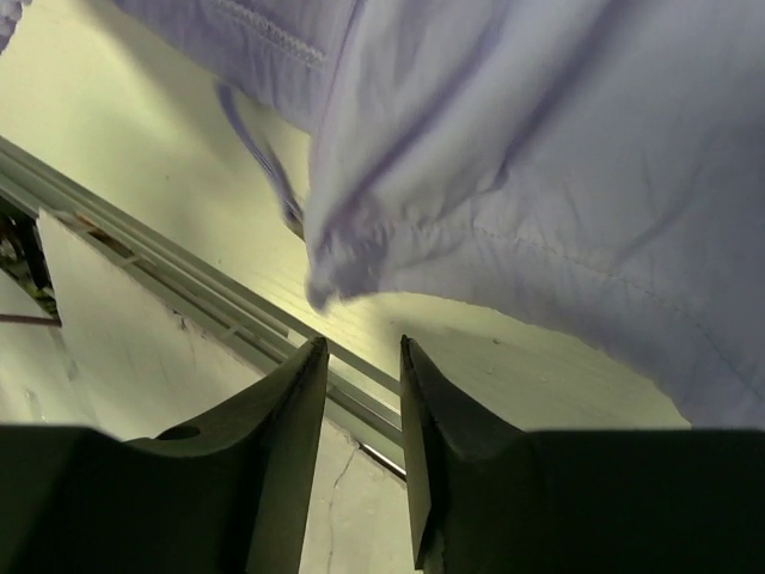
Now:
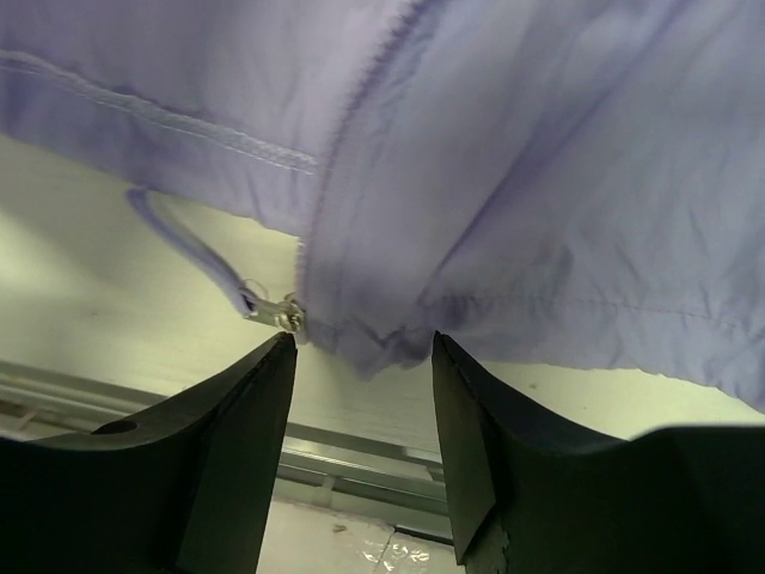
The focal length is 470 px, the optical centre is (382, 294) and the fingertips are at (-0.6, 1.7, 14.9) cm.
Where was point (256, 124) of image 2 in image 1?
[285, 16]
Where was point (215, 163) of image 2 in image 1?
[251, 52]
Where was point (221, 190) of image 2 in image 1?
[252, 80]
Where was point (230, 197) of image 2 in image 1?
[257, 88]
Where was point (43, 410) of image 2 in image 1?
[144, 259]
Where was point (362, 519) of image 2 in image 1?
[333, 425]
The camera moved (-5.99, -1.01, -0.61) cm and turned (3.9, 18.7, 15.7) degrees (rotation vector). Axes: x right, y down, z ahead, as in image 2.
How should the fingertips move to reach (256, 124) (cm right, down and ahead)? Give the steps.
In image 1: (285, 16)
Lens distortion: small
With the camera's turn undone = (285, 16) rotated by (-3.9, -18.7, -15.7) degrees = (35, 80)
Shift in x = 35 - 256 = -221 px
Pixels from centre = 35 - 382 = -347 px
Depth = (focal length × move right - pixels from centre × move ahead) / shift = (470 × (-5.99) - (-347) × (-0.61)) / (-221) = (-2815.3 - 211.67) / (-221) = -3026.97 / (-221) = 13.7 cm
Right of the camera = (x - centre x) × depth / focal length = (256 - 382) × 13.7 / 470 = -3.7 cm
Down from the camera = (y - centre y) × depth / focal length = (124 - 294) × 13.7 / 470 = -5.0 cm
From the fingertips = (right, down, depth) - fingertips = (-3.7, -5.0, 13.7) - (-0.6, 1.7, 14.9) = (-3.1, -6.7, -1.2) cm
Would closing now pinch that exact spot? no
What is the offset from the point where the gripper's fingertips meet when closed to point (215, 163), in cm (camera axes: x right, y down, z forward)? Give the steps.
In image 1: (251, 52)
Lens distortion: small
With the camera's turn undone = (251, 52) rotated by (-3.9, -18.7, -15.7) degrees = (0, 124)
Shift in x = 0 - 215 = -215 px
Pixels from centre = 0 - 382 = -382 px
Depth = (focal length × move right - pixels from centre × move ahead) / shift = (470 × (-5.99) - (-382) × (-0.61)) / (-215) = (-2815.3 - 233.02) / (-215) = -3048.32 / (-215) = 14.2 cm
Right of the camera = (x - centre x) × depth / focal length = (215 - 382) × 14.2 / 470 = -5.0 cm
Down from the camera = (y - centre y) × depth / focal length = (163 - 294) × 14.2 / 470 = -4.0 cm
From the fingertips = (right, down, depth) - fingertips = (-5.0, -4.0, 14.2) - (-0.6, 1.7, 14.9) = (-4.4, -5.7, -0.7) cm
Would closing now pinch that exact spot? no
